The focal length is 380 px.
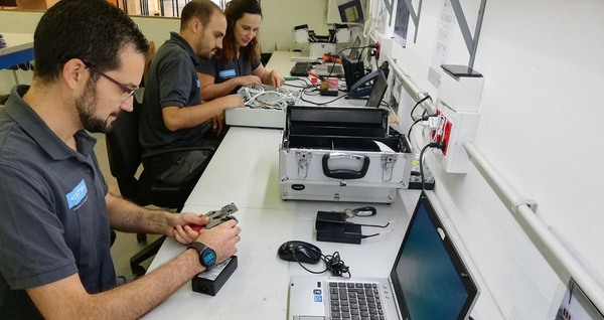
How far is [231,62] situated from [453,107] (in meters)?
1.71

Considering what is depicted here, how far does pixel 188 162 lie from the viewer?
1.83 m

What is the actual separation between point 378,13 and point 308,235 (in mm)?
2308

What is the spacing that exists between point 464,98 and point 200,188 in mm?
948

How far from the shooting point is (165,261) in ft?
3.49

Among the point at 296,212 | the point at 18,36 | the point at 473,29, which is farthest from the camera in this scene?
the point at 18,36

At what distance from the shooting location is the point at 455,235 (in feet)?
3.70

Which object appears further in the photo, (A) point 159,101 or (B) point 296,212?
(A) point 159,101

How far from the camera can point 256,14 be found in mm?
2314

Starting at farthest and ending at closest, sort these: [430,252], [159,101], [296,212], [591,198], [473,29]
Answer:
[159,101] → [296,212] → [473,29] → [430,252] → [591,198]

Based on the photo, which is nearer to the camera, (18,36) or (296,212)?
(296,212)

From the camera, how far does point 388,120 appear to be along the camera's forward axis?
1.44 meters

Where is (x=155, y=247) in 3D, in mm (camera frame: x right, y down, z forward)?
(-723, 430, 1895)

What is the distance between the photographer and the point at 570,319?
2.04ft

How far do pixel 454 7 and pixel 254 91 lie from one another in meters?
1.31

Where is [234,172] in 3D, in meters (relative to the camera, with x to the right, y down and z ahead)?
(-0.28, 0.05, 1.56)

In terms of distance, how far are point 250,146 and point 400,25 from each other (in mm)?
1117

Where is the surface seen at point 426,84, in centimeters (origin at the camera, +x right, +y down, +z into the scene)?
(50, -31, 155)

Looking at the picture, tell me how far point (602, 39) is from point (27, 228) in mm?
1061

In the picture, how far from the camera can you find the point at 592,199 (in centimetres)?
59

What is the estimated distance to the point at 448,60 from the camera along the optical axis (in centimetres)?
129

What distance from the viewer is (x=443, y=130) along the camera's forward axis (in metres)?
1.10

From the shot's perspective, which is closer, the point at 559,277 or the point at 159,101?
the point at 559,277
